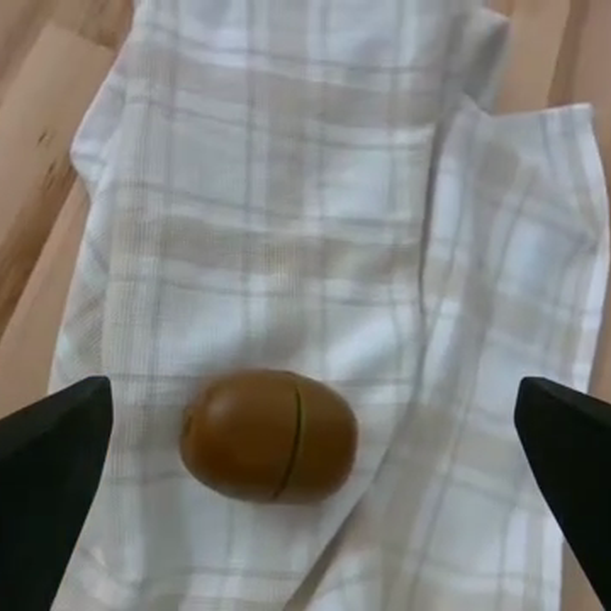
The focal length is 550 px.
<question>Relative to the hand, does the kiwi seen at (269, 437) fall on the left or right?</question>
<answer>left</answer>
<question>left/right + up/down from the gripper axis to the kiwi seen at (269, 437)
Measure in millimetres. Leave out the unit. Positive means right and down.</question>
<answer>-13, 48</answer>
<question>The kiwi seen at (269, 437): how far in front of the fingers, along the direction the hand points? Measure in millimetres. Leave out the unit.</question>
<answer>64</answer>
